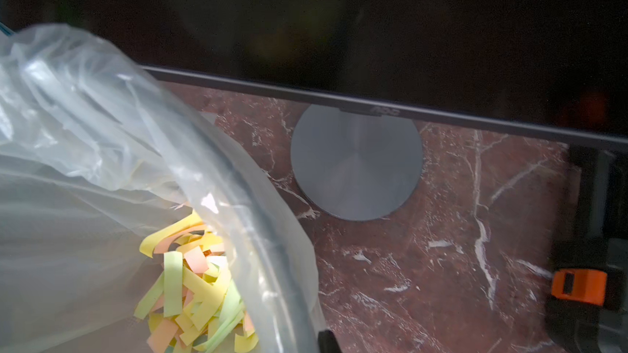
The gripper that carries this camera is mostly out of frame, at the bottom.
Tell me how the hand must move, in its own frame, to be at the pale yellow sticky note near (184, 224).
Left: 11.9 centimeters, down: 3.7 centimeters and forward: 14.0 centimeters
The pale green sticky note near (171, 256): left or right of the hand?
Left
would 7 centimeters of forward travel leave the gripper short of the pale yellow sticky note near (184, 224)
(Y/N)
Y
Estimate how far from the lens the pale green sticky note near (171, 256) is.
About 23.2 centimeters
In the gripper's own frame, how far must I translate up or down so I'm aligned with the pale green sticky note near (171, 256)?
Down: 5.9 centimeters
